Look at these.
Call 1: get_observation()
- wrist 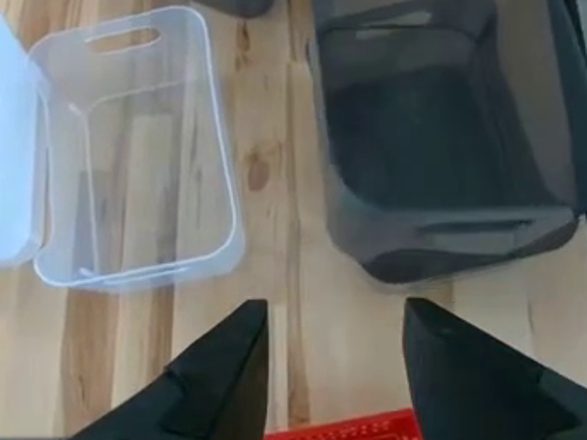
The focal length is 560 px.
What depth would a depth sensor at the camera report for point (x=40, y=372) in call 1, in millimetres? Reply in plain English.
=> Point (x=40, y=372) in call 1 appears at a camera distance of 420mm.
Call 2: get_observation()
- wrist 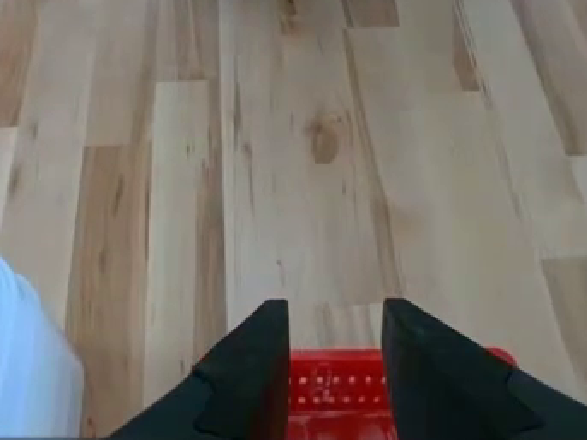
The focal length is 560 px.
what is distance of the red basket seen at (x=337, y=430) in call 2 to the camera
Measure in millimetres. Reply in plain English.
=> Along the camera's viewing axis, the red basket seen at (x=337, y=430) in call 2 is 272mm out.
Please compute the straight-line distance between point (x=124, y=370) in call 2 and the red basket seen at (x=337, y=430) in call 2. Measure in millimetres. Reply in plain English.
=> Straight-line distance, point (x=124, y=370) in call 2 to the red basket seen at (x=337, y=430) in call 2: 114mm.
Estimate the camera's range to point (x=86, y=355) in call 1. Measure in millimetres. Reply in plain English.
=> The depth of point (x=86, y=355) in call 1 is 421mm.
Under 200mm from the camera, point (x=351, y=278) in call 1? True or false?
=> false
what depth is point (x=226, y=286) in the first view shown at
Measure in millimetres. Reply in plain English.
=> From the lens, point (x=226, y=286) in the first view shown is about 429mm away.
